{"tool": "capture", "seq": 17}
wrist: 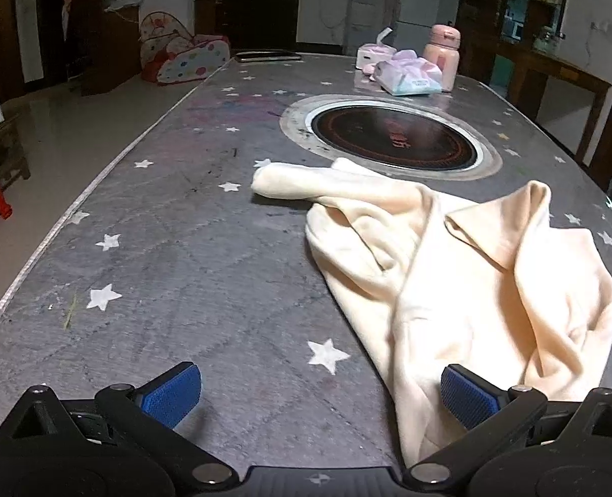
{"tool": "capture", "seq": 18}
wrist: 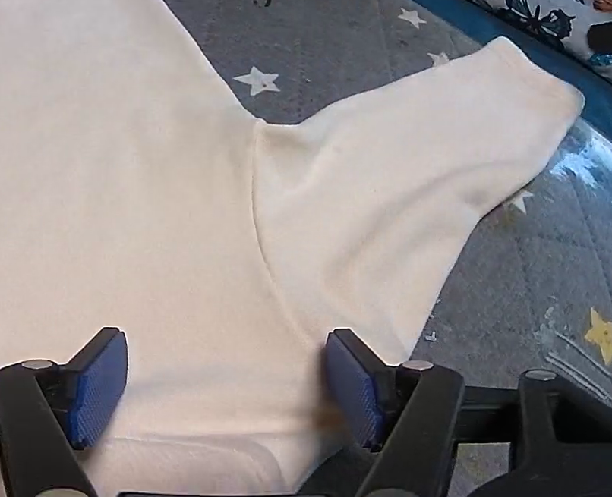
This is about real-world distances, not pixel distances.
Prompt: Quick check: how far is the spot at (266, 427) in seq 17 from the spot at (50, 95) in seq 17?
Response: 180 inches

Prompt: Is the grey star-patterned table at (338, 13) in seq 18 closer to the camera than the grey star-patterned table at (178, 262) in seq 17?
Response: no

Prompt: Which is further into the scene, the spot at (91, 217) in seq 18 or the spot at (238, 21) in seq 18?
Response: the spot at (238, 21) in seq 18

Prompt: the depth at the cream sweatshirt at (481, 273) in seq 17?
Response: 11 inches

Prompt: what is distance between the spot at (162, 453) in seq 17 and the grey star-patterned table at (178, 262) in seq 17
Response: 8 inches

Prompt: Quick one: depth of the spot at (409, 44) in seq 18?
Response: 14 inches

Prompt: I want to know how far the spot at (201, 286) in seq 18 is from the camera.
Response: 7 inches

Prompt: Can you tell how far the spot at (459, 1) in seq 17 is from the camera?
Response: 147 inches

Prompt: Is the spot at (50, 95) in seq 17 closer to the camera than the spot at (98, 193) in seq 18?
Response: no

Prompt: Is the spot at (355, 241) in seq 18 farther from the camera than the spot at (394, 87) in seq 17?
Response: no

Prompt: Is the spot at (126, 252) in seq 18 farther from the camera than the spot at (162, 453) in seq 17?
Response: yes

